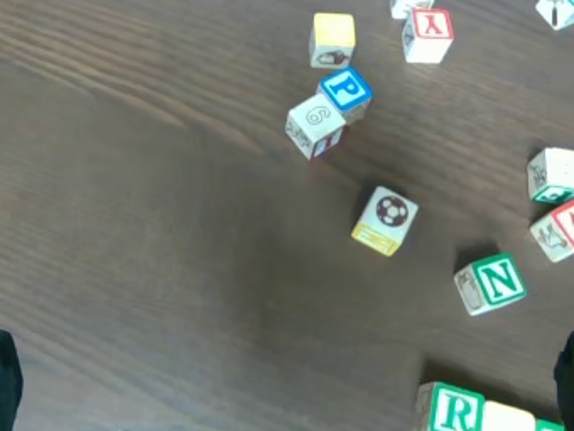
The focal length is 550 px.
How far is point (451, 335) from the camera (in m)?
0.36
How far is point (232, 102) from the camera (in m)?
0.42
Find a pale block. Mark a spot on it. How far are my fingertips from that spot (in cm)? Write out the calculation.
Where the fingertips would meet: pixel (278, 363), depth: about 9.5 cm
Pale block: pixel (387, 218), depth: about 35.4 cm
Ahead = object depth - fingertip depth = 35.4 - 9.5 = 25.9 cm
Right of the fingertips: about 6.7 cm
Down from the fingertips: about -0.2 cm
Straight-line distance = sqrt(ahead^2 + right^2 + down^2) = sqrt(25.9^2 + 6.7^2 + (-0.2)^2) = 26.8 cm
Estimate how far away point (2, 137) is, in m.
0.39
